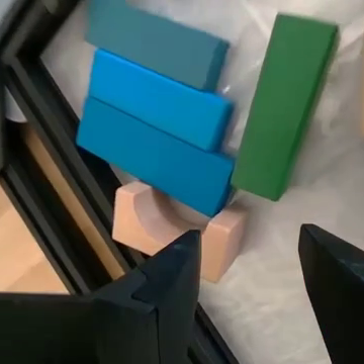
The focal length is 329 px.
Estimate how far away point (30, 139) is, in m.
0.207
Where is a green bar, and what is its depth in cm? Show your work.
Position in the image: (285, 106)
Opposite edges: (254, 98), (312, 115)
Span in the image = √((312 - 254)² + (115 - 98)²) = 60 px
True span ≈ 2.4 cm
Distance = focal length × true span / span in the image = 329 × 2.4 / 60 = 13.2 cm
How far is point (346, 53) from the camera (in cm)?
13.2
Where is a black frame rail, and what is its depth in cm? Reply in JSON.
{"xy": [34, 131], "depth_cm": 19.2}
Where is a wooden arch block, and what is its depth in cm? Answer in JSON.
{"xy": [152, 219], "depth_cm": 16.5}
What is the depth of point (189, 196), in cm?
15.7
